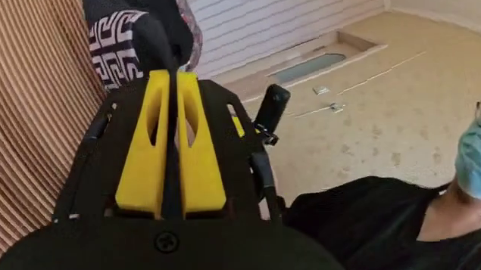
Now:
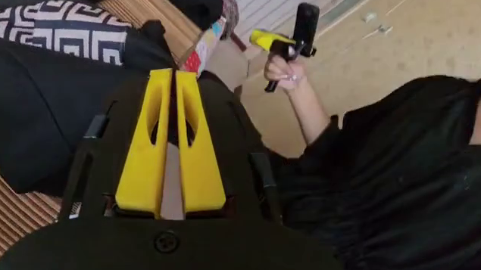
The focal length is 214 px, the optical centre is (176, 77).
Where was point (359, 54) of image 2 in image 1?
[305, 123]
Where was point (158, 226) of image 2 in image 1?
on the gripper
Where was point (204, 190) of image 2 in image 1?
on the gripper
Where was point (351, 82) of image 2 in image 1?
[292, 150]
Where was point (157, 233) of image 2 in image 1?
on the gripper
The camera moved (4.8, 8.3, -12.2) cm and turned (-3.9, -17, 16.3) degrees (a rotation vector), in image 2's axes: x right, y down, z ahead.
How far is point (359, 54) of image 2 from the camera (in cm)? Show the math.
In image 1: (305, 123)
Lens distortion: too large to triangulate
Depth ≈ 109.5 cm
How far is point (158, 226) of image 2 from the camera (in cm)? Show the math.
In image 1: it moves with the camera, so can't triangulate
Depth ≈ 5.0 cm
